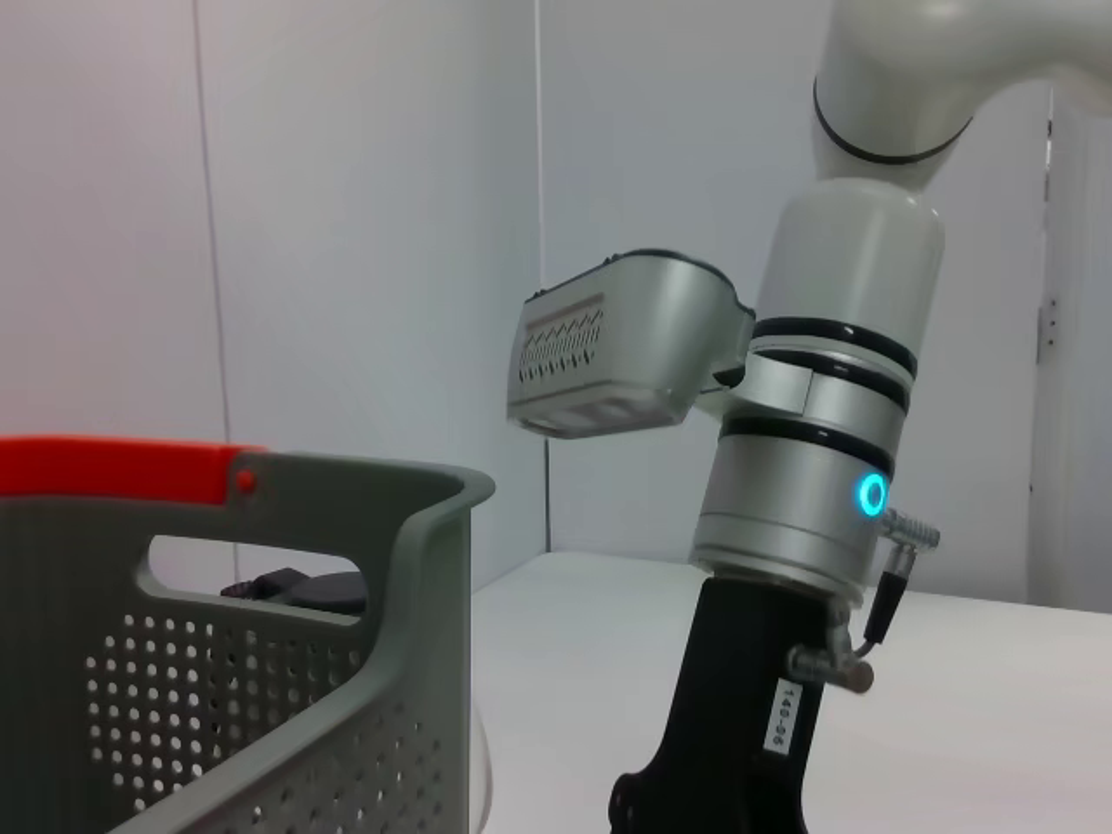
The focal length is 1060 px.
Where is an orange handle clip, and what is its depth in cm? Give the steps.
Location: (122, 466)
Edges: (128, 497), (130, 438)
Size in pixels = √((130 − 128)² + (497 − 438)²) = 59 px
True size ≈ 2.4 cm
Distance = focal length × true size / size in pixels = 1060 × 2.4 / 59 = 43.1 cm
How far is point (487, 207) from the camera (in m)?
0.84
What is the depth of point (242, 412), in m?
0.59
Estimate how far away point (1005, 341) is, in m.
0.79
